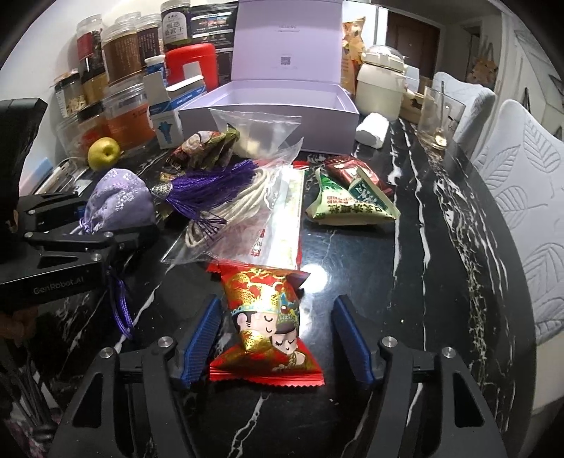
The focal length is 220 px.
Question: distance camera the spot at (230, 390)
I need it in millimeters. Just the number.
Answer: 93

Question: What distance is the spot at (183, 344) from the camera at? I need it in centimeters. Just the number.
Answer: 7.2

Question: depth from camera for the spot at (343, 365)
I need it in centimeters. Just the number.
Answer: 10.1

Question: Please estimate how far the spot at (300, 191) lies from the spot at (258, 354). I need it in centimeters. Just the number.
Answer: 13.6

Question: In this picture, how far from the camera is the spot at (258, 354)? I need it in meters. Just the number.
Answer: 0.083

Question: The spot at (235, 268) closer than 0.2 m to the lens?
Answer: Yes.

